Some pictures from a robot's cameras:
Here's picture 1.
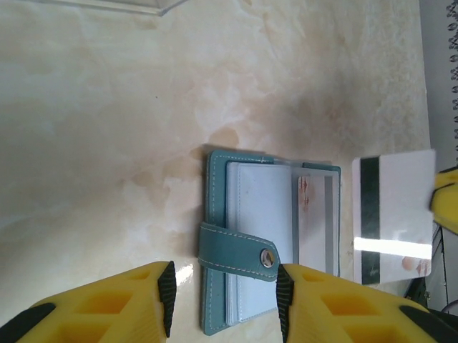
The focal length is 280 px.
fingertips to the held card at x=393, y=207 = 0.131 m
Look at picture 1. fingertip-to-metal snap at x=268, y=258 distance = 0.064 m
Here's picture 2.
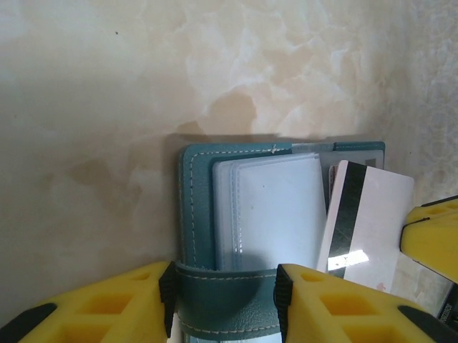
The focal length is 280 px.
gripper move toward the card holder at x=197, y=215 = Left 0.010 m; up 0.017 m; forward 0.011 m
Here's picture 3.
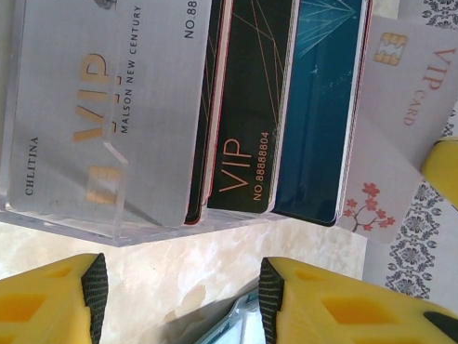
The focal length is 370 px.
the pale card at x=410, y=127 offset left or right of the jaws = Right 0.087 m
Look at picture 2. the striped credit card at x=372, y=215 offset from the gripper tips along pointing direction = 0.051 m
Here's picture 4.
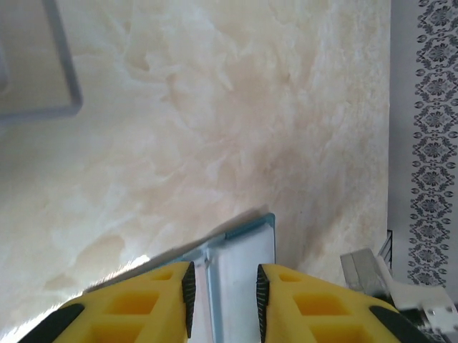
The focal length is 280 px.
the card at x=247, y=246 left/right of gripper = Right
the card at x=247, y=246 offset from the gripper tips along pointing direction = 0.100 m
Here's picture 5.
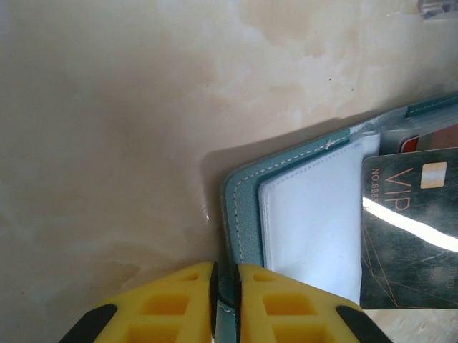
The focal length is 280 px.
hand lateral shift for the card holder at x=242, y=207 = Right 0.005 m
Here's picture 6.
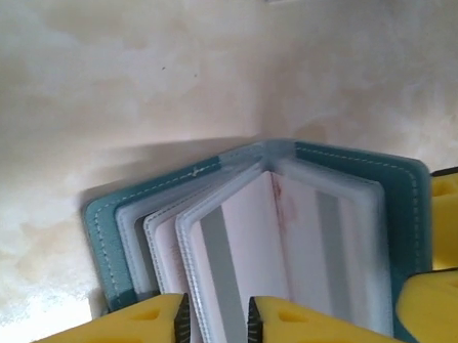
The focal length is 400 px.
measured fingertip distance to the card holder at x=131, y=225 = 0.055 m
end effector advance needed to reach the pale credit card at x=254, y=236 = 0.063 m
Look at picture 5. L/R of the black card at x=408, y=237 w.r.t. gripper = Right
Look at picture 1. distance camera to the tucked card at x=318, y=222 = 0.227 m
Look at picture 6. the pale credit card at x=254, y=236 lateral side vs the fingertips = Right
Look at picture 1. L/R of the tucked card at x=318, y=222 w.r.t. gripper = Right
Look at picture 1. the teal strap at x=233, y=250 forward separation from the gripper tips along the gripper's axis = 0.044 m
